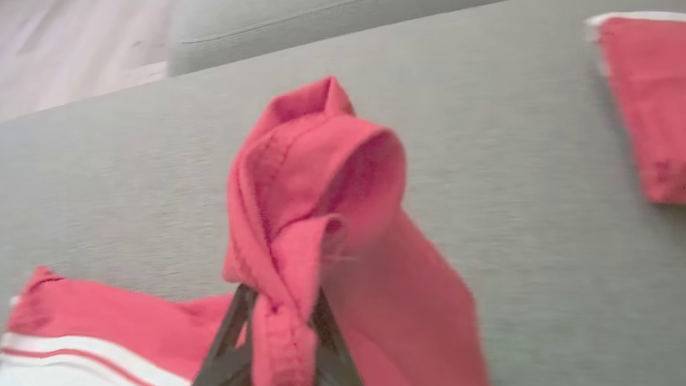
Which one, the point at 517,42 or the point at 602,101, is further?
the point at 517,42

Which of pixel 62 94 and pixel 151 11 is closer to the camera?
pixel 62 94

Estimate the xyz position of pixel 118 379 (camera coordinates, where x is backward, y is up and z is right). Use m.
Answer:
(-0.205, -0.095, -0.115)

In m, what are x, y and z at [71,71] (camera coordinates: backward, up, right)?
(-1.379, 0.397, -0.871)

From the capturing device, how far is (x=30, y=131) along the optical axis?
424mm

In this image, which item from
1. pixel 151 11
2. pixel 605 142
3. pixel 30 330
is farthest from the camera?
pixel 151 11

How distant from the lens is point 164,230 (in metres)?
0.283

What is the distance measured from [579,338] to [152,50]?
1.413 meters

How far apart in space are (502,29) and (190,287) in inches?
11.88

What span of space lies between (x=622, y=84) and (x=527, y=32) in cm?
11.9

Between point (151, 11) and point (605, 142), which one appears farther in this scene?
point (151, 11)

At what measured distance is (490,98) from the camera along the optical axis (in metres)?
0.318

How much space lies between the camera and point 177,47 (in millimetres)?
580

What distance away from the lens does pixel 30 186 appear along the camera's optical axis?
350 millimetres

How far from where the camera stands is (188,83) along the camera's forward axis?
0.423m

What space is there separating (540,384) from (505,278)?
0.170ft

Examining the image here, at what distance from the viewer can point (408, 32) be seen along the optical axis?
40.6 cm

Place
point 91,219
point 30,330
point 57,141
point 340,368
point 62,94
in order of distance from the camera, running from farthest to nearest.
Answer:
point 62,94 > point 57,141 > point 91,219 > point 30,330 > point 340,368

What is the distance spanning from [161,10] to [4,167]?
1.312 m

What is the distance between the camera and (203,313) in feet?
0.749

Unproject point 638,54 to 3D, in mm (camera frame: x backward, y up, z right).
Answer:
(-268, 71, 154)

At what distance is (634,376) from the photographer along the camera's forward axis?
7.68 inches

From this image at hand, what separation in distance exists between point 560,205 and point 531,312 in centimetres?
6.5
